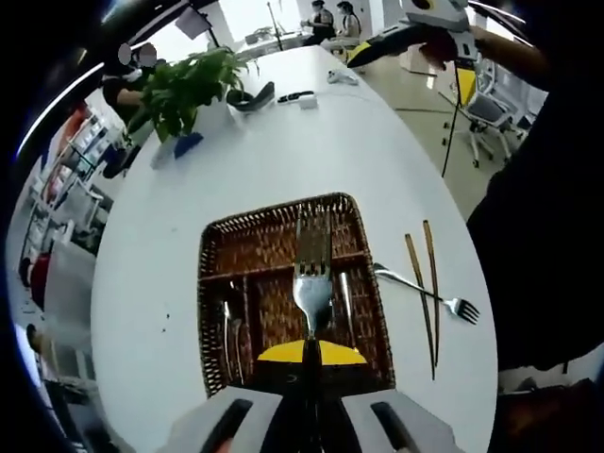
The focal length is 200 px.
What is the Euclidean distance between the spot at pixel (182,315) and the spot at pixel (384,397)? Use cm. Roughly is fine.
37 cm

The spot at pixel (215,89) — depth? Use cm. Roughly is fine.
37 cm

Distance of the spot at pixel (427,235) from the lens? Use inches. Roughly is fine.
11 in

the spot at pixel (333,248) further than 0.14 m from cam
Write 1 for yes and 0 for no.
1

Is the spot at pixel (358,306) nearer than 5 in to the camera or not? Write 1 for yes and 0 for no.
0

